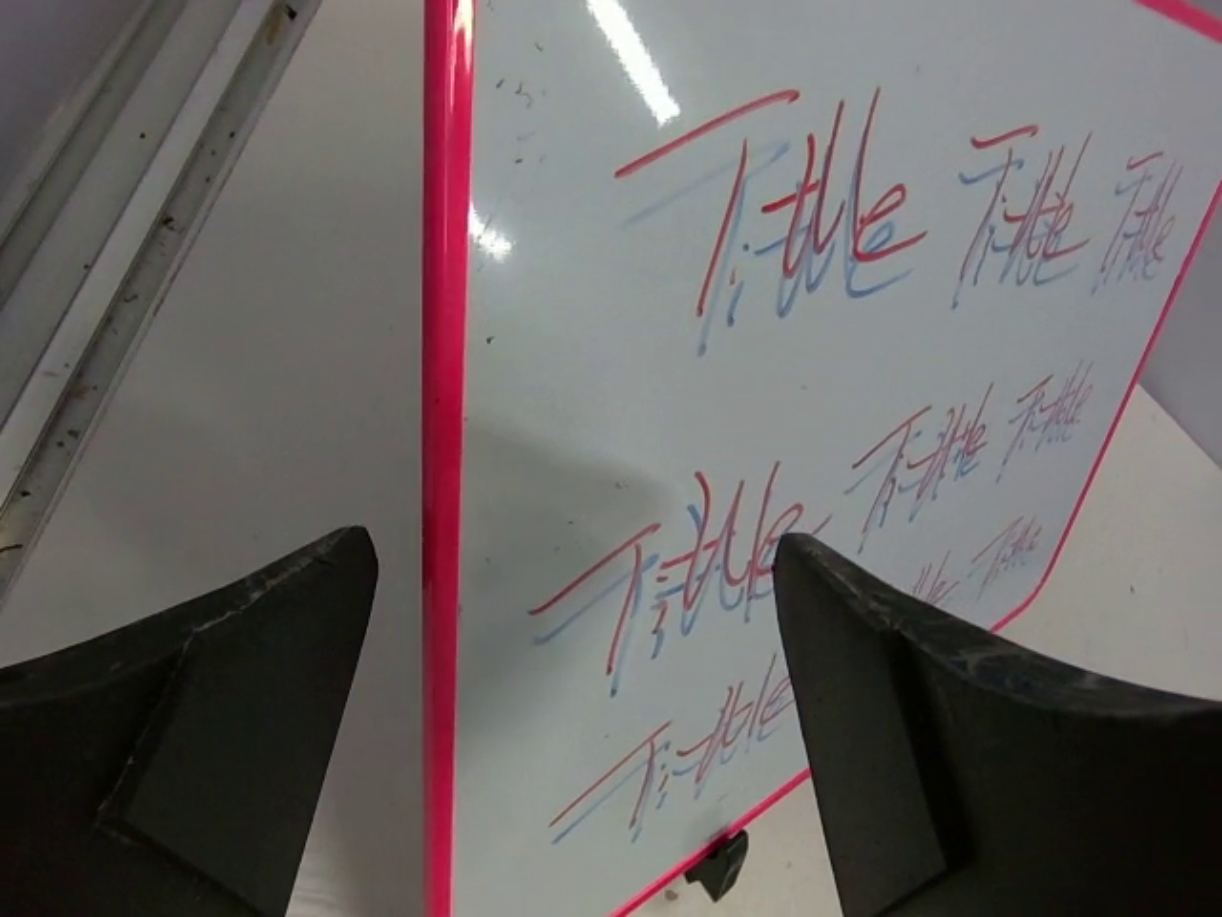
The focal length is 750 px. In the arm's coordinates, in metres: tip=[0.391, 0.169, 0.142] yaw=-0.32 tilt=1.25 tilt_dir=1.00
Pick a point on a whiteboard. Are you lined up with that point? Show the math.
Whiteboard: pixel (764, 384)
Spot straight below the gripper: (553, 554)
Gap right in the picture ≈ 0.049 m
Gap up in the picture ≈ 0.044 m
Picture right, in the arm's axes = (cos(yaw), sin(yaw)) = (cos(-0.32), sin(-0.32)) = (0.949, -0.315)
Picture up, in the arm's axes = (-sin(yaw), cos(yaw)) = (0.315, 0.949)
Move = gap right × picture right + gap up × picture up = 0.049 × (0.949, -0.315) + 0.044 × (0.315, 0.949) = (0.060, 0.026) m
Goal = tip + move = (0.391, 0.169) + (0.060, 0.026) = (0.451, 0.195) m
Distance to move = √(0.060² + 0.026²) = 0.065 m
Lined up (within 0.02 m)? 0.065 ≥ 0.02, so no
